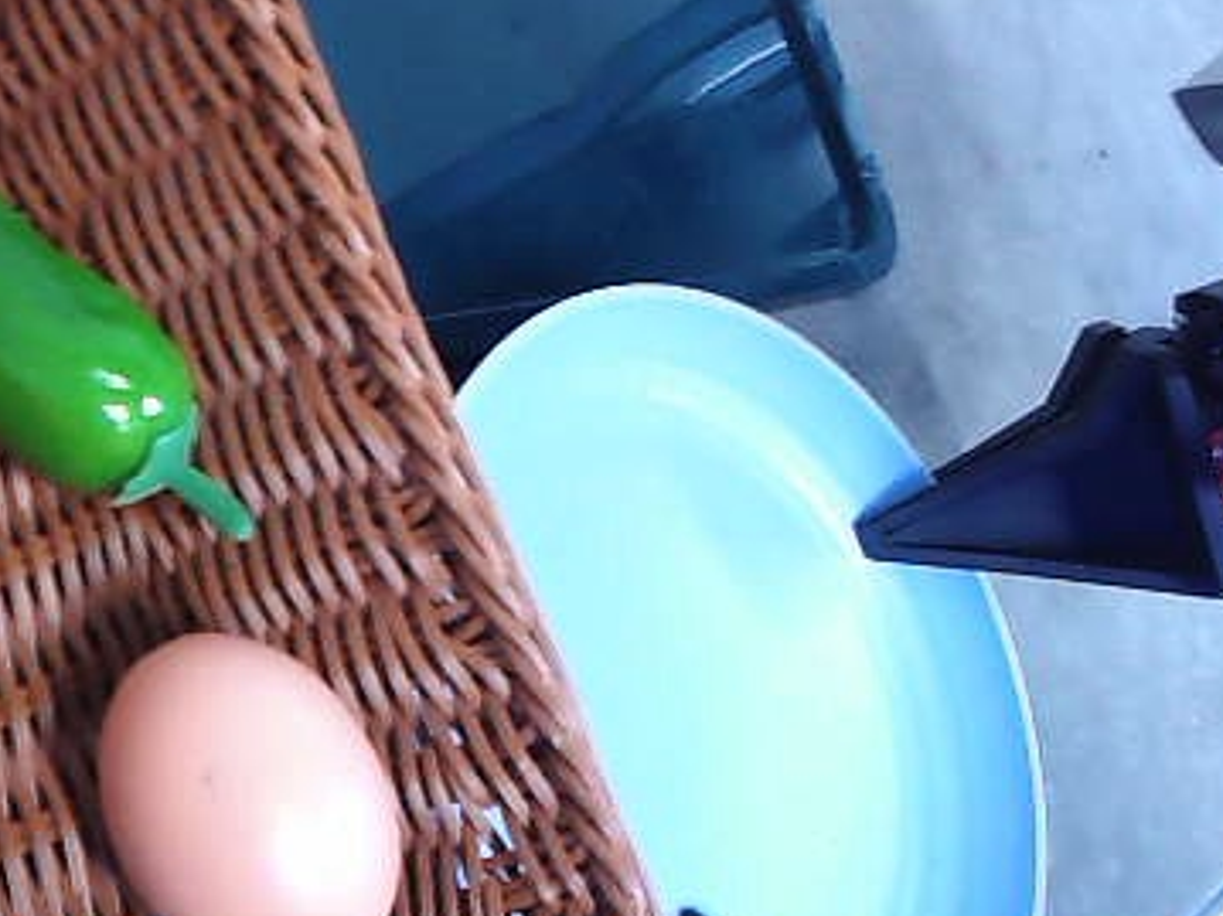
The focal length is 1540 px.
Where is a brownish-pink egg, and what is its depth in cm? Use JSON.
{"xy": [253, 815], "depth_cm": 23.3}
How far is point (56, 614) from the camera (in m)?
0.266
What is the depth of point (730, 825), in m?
0.369
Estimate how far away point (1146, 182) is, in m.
0.628
